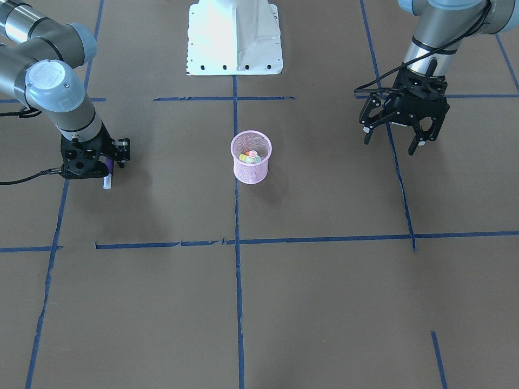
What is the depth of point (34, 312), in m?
0.756
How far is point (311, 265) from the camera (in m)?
0.817
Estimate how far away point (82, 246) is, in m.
0.815
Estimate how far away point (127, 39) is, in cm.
106.6
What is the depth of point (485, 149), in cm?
96.7
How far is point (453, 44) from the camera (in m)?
0.585
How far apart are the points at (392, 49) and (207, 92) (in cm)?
55.6
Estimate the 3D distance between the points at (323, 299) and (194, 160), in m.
0.445
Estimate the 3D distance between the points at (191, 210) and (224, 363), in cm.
33.3
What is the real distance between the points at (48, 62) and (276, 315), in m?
0.617
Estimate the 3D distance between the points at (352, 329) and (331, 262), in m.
0.143
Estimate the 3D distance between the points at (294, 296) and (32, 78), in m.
0.618
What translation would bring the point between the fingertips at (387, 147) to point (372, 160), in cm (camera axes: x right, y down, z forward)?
1.8, 1.1, 16.8
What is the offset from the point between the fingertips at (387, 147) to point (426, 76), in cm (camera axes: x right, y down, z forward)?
1.3, -9.6, -15.1
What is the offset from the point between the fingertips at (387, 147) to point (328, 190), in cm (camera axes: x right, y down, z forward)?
-10.0, 8.6, 12.8
